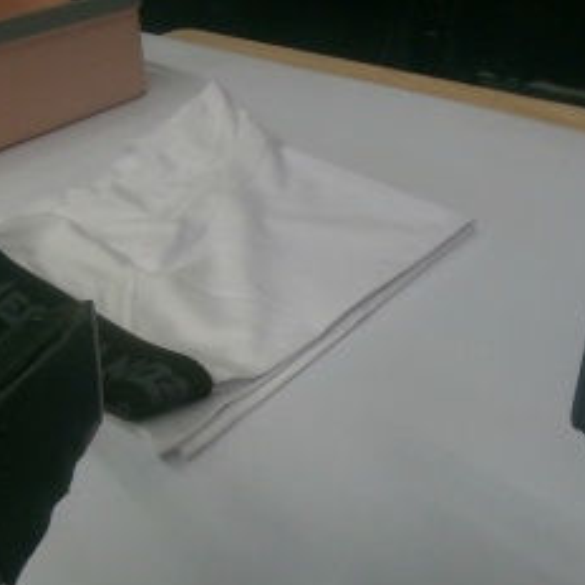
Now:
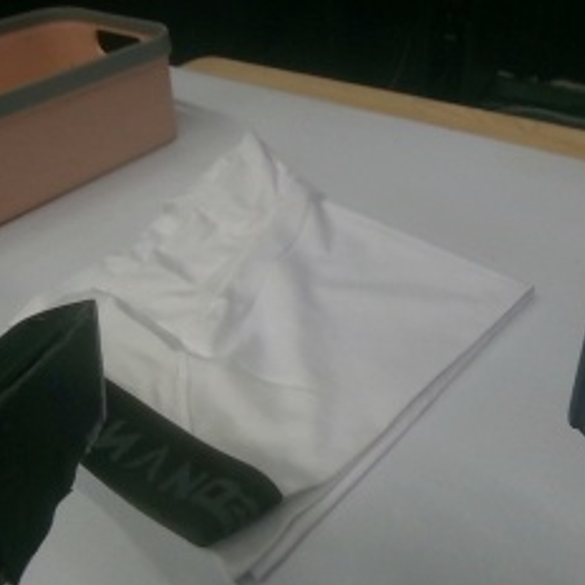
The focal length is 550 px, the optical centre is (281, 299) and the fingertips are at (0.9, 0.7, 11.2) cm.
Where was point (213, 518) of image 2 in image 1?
[142, 391]
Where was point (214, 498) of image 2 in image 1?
[145, 376]
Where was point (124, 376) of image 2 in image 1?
[72, 286]
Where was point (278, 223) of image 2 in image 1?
[236, 162]
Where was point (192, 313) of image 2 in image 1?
[144, 236]
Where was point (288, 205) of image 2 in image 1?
[247, 147]
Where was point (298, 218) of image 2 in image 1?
[256, 159]
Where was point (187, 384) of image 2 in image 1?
[133, 293]
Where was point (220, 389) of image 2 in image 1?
[165, 298]
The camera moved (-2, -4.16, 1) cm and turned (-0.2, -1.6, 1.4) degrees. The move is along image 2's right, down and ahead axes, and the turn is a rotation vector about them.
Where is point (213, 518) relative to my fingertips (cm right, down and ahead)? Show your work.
In image 1: (142, 391)
Lens distortion: small
Corrected for the turn = (142, 391) rotated by (0.2, 1.6, -1.4) degrees = (161, 392)
Disparity in y = 392 - 518 = -126 px
Pixels from centre = 392 - 299 = 93 px
Depth = (focal length * move down - pixels from centre * move ahead) / disparity = (550 * (-4.16) - 93 * 1) / (-126) = (-2288 - 93) / (-126) = -2381 / (-126) = 18.9 cm
Right of the camera = (x - centre x) * depth / focal length = (213 - 281) * 18.9 / 550 = -2.3 cm
Down from the camera = (y - centre y) * depth / focal length = (518 - 299) * 18.9 / 550 = 7.5 cm
Offset = (right, down, depth) - fingertips = (-2.3, 7.5, 18.9) - (0.9, 0.7, 11.2) = (-3.2, 6.8, 7.7) cm
Between the fingers? no
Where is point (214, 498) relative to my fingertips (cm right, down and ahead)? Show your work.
In image 1: (145, 376)
Lens distortion: small
Corrected for the turn = (145, 376) rotated by (0.2, 1.6, -1.4) degrees = (163, 377)
Disparity in y = 377 - 498 = -121 px
Pixels from centre = 377 - 299 = 78 px
Depth = (focal length * move down - pixels from centre * move ahead) / disparity = (550 * (-4.16) - 78 * 1) / (-121) = (-2288 - 78) / (-121) = -2366 / (-121) = 19.6 cm
Right of the camera = (x - centre x) * depth / focal length = (214 - 281) * 19.6 / 550 = -2.4 cm
Down from the camera = (y - centre y) * depth / focal length = (498 - 299) * 19.6 / 550 = 7.1 cm
Offset = (right, down, depth) - fingertips = (-2.4, 7.1, 19.6) - (0.9, 0.7, 11.2) = (-3.3, 6.4, 8.4) cm
Between the fingers? no
